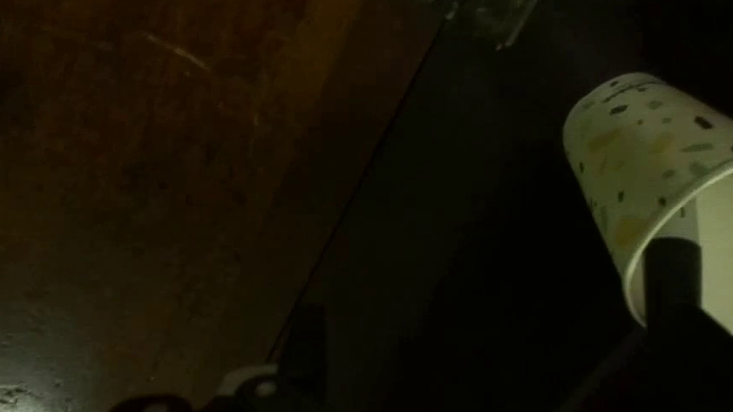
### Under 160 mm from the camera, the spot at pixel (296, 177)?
no

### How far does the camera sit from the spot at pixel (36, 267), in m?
about 0.344 m

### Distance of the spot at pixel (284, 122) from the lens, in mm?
about 307 mm

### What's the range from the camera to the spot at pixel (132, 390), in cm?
about 40.0 cm

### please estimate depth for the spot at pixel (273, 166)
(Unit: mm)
about 320 mm

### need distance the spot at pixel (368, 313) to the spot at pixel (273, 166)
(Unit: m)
about 0.116 m

